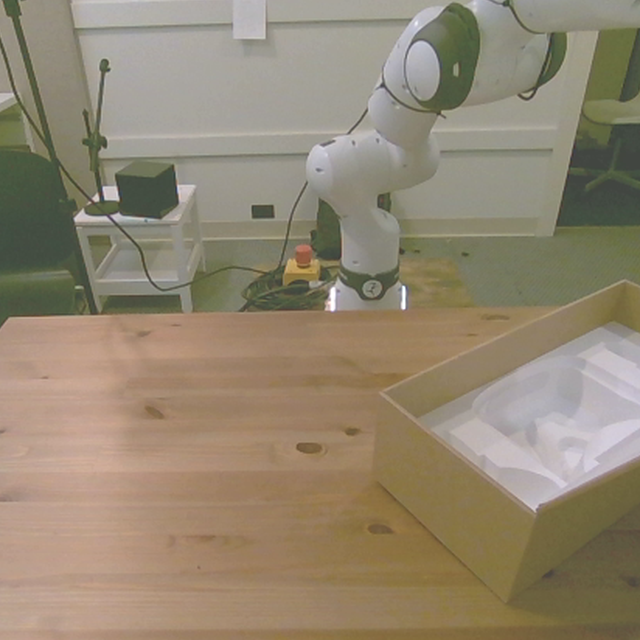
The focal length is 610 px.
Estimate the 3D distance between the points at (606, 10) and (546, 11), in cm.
6.5
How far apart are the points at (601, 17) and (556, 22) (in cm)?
5.1
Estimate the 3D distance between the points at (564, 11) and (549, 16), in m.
0.024
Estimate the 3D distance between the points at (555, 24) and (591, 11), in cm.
5.2
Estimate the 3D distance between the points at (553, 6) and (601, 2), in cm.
5.0
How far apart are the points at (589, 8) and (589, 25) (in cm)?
3.2
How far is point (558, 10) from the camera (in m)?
0.631
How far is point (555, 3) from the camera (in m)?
0.628
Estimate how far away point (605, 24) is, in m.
0.624
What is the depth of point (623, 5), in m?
0.594
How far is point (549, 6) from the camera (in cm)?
63.8
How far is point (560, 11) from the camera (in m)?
0.631
